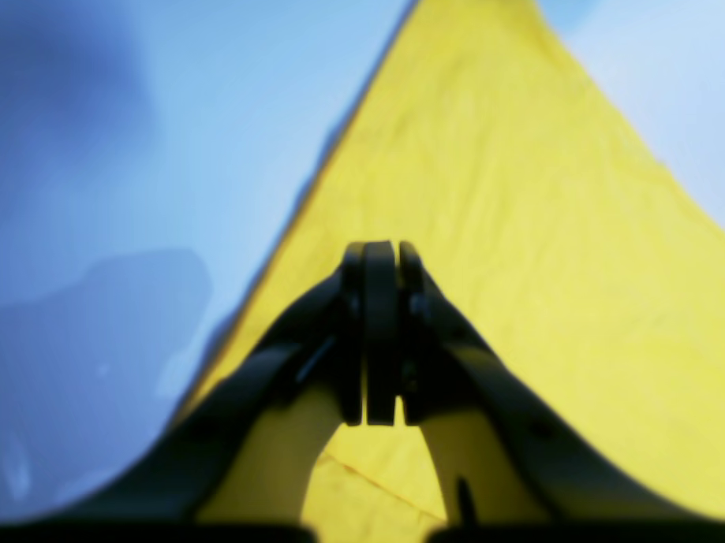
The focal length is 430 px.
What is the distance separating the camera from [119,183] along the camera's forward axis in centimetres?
18.6

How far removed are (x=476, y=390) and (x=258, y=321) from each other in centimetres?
15.2

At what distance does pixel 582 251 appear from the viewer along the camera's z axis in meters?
0.28

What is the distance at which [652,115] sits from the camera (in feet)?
0.98

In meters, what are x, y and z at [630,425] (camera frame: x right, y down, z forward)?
(0.188, 0.108, 0.291)

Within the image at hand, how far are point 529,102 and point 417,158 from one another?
0.09m

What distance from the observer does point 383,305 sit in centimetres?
9.3

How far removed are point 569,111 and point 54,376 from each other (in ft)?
1.03

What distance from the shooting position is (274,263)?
0.683 feet

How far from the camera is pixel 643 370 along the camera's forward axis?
295 millimetres

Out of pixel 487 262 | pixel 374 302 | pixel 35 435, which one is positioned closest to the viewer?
pixel 374 302

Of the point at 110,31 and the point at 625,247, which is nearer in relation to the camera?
the point at 110,31

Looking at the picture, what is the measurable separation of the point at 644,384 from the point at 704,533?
0.31m

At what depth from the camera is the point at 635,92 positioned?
29.4 cm

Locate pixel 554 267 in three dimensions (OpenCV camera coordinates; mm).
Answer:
(121, -2, 267)

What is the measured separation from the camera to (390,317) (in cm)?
9.2

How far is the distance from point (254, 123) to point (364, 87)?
0.06m

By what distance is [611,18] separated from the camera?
285 mm

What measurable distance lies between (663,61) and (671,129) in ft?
0.16

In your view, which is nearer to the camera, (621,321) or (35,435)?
(35,435)

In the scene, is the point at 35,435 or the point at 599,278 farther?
the point at 599,278

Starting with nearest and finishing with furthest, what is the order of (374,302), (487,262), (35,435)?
(374,302) → (35,435) → (487,262)

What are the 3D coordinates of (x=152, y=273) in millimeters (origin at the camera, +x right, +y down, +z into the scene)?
(-92, 1, 191)
